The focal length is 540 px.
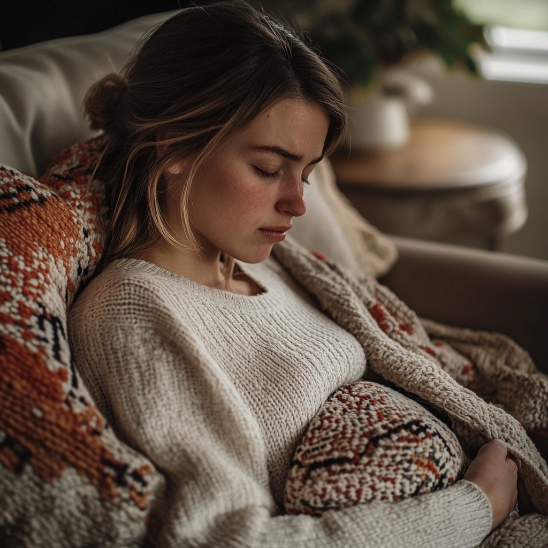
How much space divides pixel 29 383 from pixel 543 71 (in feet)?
7.19

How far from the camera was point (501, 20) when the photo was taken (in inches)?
80.1

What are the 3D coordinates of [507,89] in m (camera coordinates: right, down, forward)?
(0.92, -0.73, 2.13)

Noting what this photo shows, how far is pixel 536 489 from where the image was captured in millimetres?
752

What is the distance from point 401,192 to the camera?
5.08ft

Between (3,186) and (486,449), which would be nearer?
(3,186)

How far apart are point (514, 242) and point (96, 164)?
6.65ft

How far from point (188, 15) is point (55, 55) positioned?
0.84 feet

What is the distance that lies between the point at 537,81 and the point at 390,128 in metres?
0.72

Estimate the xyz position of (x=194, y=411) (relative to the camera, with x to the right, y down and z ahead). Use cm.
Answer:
(-9, 15, 60)

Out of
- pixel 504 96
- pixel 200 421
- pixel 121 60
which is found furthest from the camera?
pixel 504 96

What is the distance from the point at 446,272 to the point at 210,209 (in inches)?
23.5

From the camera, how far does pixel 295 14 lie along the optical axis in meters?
1.82

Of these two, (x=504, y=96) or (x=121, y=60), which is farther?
(x=504, y=96)

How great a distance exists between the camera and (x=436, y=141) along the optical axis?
188 centimetres

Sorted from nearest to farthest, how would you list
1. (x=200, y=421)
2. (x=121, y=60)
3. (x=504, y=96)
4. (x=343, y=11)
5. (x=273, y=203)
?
1. (x=200, y=421)
2. (x=273, y=203)
3. (x=121, y=60)
4. (x=343, y=11)
5. (x=504, y=96)

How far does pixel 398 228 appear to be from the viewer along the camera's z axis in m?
1.58

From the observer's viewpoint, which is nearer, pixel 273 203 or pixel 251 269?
pixel 273 203

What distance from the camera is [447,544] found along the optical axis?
624mm

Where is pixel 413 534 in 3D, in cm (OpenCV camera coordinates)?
(15, 29, 60)

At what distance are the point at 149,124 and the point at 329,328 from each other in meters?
0.40

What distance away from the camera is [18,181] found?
622 millimetres

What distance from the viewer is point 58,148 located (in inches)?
31.9
